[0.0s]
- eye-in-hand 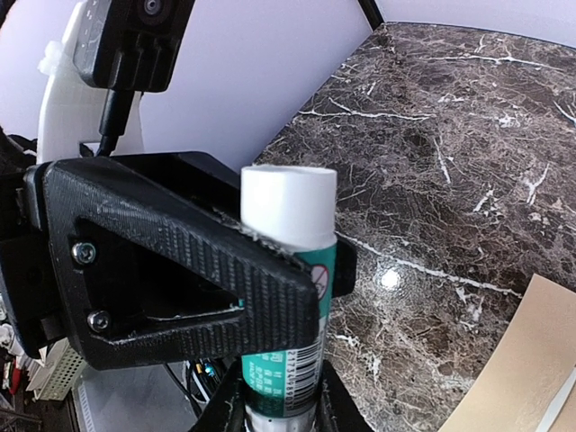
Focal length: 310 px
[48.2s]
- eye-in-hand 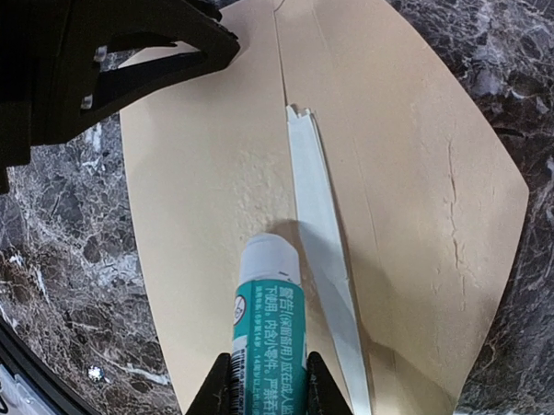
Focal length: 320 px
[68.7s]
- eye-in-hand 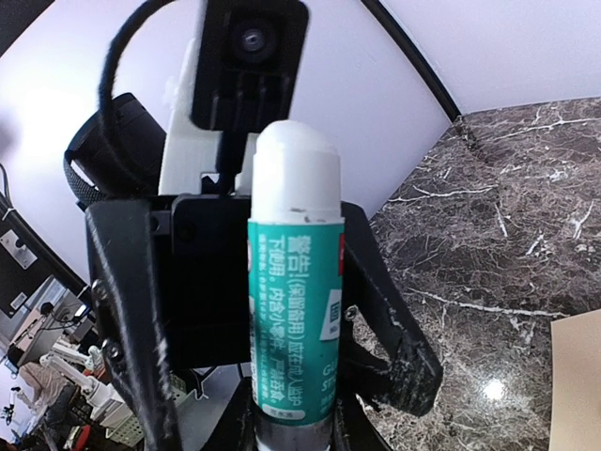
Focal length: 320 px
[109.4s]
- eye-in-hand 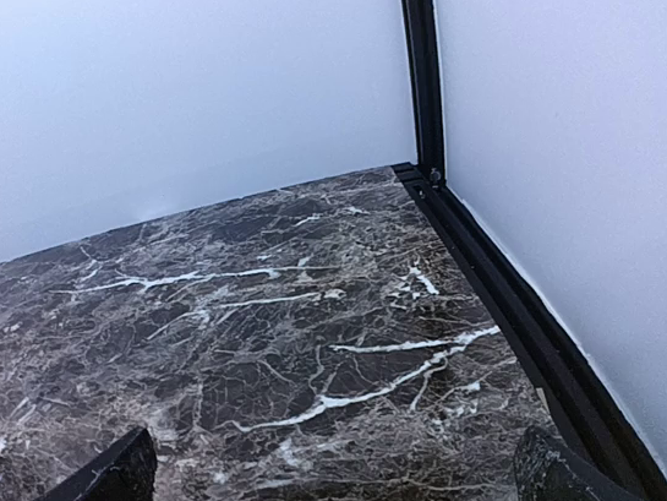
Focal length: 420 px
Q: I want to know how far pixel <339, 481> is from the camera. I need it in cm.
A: 20.3 cm
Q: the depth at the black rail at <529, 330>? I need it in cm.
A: 28.2 cm
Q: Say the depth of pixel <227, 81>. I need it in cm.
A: 46.3 cm
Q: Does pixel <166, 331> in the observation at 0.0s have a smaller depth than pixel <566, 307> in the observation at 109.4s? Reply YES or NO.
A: YES
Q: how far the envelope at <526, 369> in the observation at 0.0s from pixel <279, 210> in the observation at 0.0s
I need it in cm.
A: 31.5 cm
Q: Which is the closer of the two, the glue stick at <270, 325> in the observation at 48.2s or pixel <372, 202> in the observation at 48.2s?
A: the glue stick at <270, 325> in the observation at 48.2s
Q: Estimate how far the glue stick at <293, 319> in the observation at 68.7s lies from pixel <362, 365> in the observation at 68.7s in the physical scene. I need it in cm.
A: 3.9 cm
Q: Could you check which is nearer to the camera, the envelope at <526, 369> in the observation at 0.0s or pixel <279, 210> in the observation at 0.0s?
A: pixel <279, 210> in the observation at 0.0s
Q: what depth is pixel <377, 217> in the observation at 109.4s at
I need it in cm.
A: 41.7 cm
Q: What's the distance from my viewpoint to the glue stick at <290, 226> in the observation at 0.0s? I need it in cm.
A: 6.3 cm
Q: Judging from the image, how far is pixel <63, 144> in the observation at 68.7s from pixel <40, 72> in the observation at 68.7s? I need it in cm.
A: 18.6 cm
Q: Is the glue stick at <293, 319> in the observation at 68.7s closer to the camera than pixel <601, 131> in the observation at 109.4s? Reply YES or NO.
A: YES
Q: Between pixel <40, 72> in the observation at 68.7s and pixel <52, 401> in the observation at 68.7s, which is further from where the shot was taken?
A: pixel <52, 401> in the observation at 68.7s
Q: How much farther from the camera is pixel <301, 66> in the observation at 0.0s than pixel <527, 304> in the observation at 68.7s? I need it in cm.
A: 31.9 cm
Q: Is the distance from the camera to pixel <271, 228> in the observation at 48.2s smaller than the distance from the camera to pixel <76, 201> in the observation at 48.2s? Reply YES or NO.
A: YES
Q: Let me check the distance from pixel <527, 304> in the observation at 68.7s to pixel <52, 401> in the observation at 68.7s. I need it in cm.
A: 350.5 cm
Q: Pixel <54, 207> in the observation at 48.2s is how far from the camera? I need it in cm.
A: 17.5 cm
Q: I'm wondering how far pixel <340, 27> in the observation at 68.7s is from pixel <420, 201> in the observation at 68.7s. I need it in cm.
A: 48.4 cm
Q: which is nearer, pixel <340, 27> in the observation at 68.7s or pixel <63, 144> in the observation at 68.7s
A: pixel <63, 144> in the observation at 68.7s
